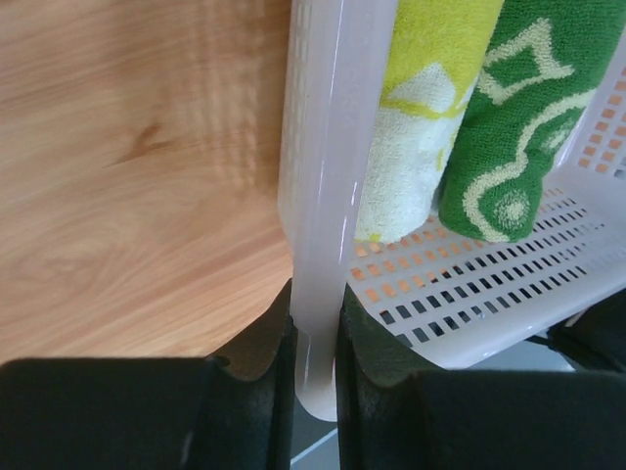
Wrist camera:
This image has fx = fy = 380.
[request] Is pixel (245,296) located more distant from the camera compared to pixel (142,70)?
[reply] Yes.
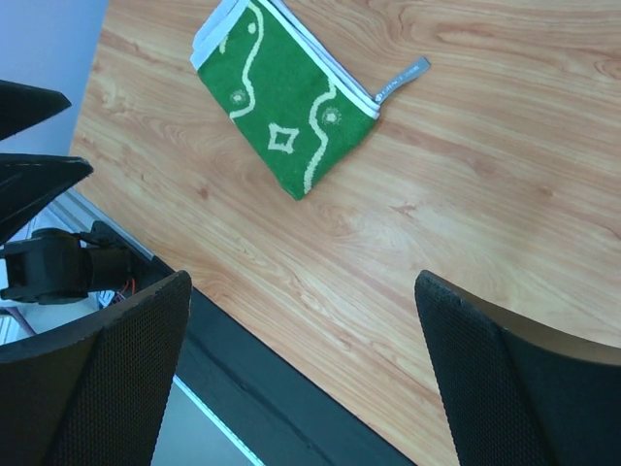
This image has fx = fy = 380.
[request] Is pixel (271,434) located more distant from the camera compared to pixel (584,403)?
[reply] Yes.
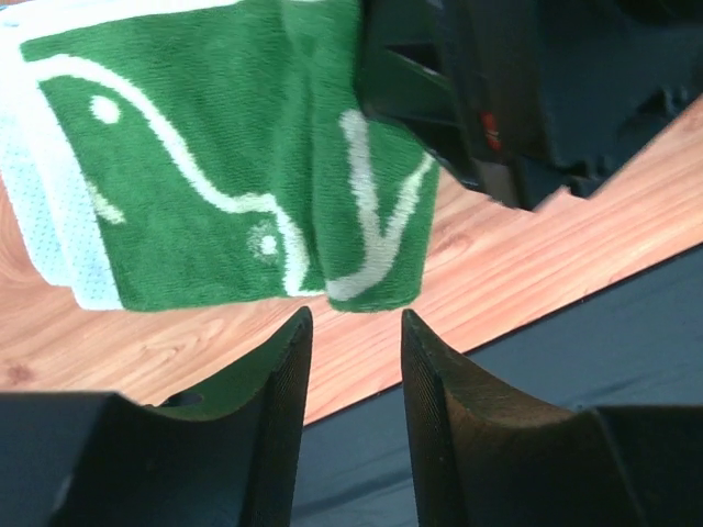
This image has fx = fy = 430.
[request] Is pixel (379,468) located more distant from the camera compared to pixel (590,75)?
[reply] Yes.
